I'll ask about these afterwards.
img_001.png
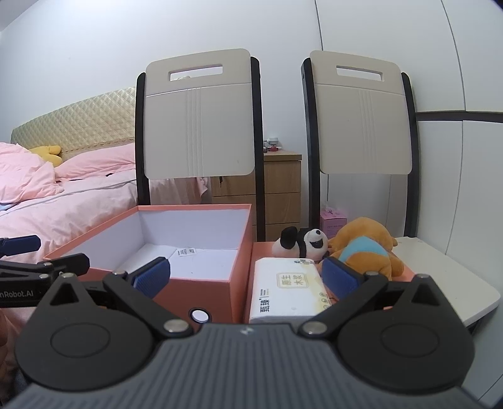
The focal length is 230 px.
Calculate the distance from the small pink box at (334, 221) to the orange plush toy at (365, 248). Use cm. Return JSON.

{"value_cm": 91.0}

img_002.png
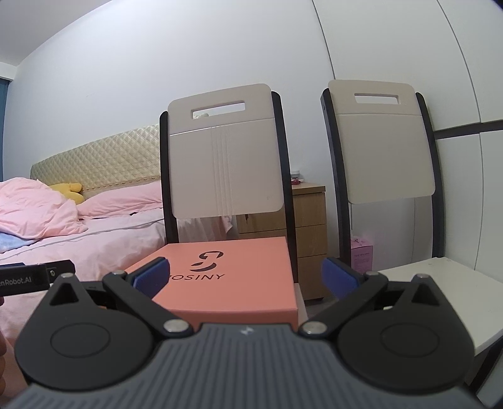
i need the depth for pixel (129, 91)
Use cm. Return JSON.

{"value_cm": 140.3}

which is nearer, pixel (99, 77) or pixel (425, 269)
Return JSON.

{"value": "pixel (425, 269)"}

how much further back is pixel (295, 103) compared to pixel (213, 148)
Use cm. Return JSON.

{"value_cm": 75.6}

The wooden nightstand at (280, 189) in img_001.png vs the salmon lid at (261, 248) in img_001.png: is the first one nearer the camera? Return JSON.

{"value": false}

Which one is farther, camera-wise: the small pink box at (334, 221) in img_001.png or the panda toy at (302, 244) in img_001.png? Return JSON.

{"value": "small pink box"}

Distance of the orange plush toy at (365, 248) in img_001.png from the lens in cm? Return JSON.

{"value_cm": 29.2}

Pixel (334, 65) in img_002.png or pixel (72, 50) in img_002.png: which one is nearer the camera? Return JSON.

{"value": "pixel (334, 65) in img_002.png"}

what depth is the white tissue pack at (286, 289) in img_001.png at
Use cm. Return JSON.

{"value_cm": 23.8}

